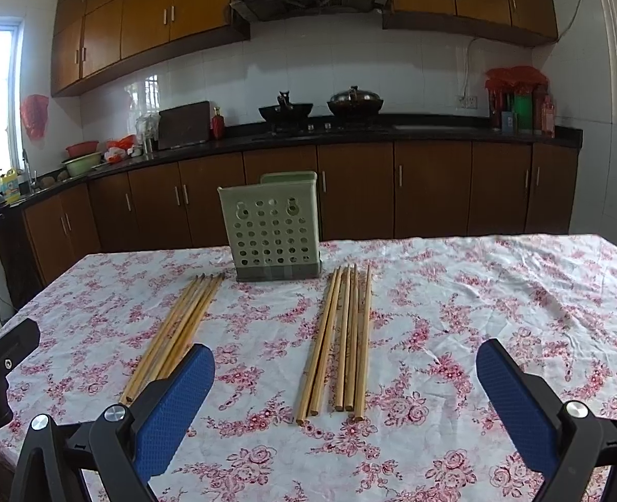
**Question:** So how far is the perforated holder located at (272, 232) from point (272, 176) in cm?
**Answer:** 9.0

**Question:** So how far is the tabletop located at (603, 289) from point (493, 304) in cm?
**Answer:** 21.1

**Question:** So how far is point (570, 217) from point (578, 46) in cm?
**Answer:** 110.3

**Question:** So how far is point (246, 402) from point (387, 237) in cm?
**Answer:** 147.8

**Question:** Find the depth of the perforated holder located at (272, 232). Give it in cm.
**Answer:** 43.4

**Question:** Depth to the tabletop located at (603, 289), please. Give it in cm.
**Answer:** 31.7

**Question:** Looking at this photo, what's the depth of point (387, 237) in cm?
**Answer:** 164.0

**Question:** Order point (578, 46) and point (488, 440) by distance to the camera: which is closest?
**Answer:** point (488, 440)

